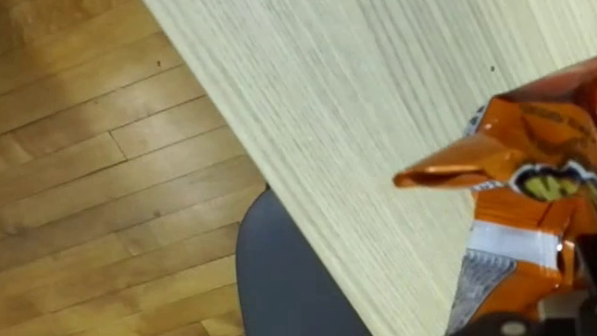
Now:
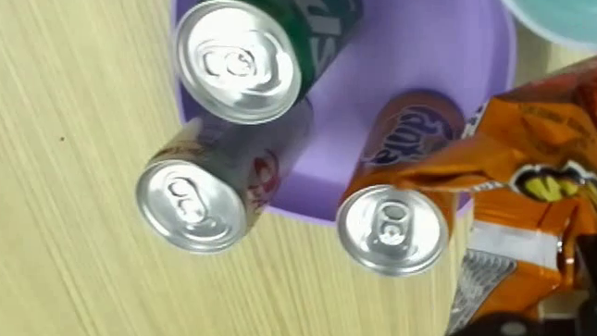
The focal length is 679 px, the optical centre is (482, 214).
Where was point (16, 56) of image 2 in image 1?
[448, 21]
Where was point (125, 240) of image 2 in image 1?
hidden
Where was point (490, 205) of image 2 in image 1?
moved
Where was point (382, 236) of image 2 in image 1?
out of view
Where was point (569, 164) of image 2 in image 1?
moved
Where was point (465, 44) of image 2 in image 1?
out of view
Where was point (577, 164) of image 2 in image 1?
moved
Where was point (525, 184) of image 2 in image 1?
moved
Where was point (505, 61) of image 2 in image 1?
out of view
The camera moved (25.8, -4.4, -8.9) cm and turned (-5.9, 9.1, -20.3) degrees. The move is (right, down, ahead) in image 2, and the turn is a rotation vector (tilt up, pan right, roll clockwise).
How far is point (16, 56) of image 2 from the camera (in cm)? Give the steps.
Same point in image 1: (448, 21)
Lens distortion: small
Corrected for the turn = (448, 21) rotated by (5.9, -9.1, 20.3) degrees = (423, -78)
Disparity in x = 423 − 16 = 407 px
Pixels from centre = 423 − 482 = -59 px
Depth = (focal length × move right − pixels from centre × move ahead) ÷ disparity = (679 × 25.8 − (-59) × (-8.9)) ÷ 407 = (17518.2 − 525.1) ÷ 407 = 16993.1 ÷ 407 = 41.8 cm
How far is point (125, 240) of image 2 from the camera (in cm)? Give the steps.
Same point in image 1: hidden, so can't triangulate
Depth ≈ 48.7 cm
